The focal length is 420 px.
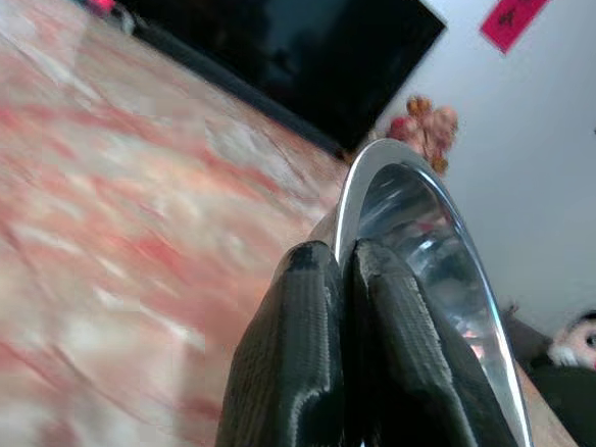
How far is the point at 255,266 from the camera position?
347 millimetres

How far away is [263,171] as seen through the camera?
1.838 feet

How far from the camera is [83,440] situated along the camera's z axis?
16.2 cm

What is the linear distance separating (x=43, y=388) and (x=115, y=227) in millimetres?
131

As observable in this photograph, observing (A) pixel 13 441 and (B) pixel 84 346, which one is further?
(B) pixel 84 346

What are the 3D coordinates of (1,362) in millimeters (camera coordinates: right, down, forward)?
(-120, 56, 168)

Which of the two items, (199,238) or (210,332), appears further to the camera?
(199,238)

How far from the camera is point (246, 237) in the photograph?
0.379 meters

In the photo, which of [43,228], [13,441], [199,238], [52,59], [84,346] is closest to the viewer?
[13,441]

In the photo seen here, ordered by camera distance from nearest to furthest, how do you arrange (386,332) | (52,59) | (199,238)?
(386,332) → (199,238) → (52,59)

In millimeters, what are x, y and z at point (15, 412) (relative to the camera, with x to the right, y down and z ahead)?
(-106, 72, 157)

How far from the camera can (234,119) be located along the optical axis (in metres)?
0.684

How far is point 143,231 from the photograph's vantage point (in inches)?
11.69

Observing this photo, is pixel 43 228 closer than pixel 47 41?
Yes

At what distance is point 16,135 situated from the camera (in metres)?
0.299

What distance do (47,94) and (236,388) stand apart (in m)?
0.405

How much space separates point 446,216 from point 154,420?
0.537 ft

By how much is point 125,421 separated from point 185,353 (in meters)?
0.054

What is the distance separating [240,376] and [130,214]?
267mm

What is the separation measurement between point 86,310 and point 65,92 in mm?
277

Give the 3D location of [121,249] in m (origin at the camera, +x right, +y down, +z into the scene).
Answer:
(-0.113, 0.017, 0.267)

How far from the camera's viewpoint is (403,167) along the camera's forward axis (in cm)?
15.9

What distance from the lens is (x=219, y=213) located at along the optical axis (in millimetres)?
385
